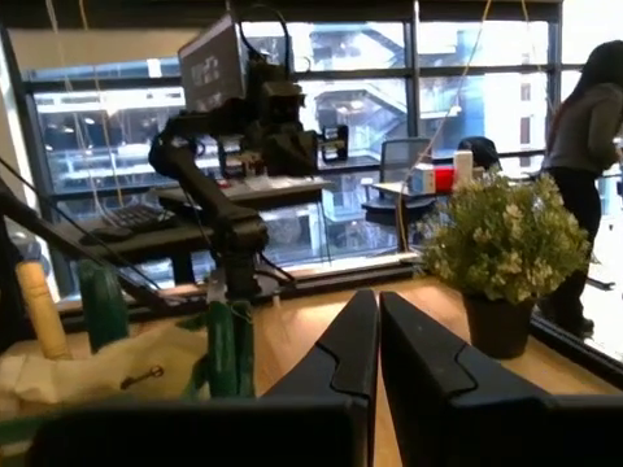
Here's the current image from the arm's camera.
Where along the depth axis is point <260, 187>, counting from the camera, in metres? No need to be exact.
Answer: 1.26m
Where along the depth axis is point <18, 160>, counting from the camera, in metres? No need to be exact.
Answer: 3.30m
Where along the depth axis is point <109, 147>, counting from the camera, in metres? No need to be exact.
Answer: 3.70m
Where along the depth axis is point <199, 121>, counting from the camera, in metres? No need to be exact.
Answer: 0.72m
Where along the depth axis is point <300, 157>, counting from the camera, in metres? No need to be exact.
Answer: 0.53m
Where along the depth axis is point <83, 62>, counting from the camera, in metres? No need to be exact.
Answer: 3.55m
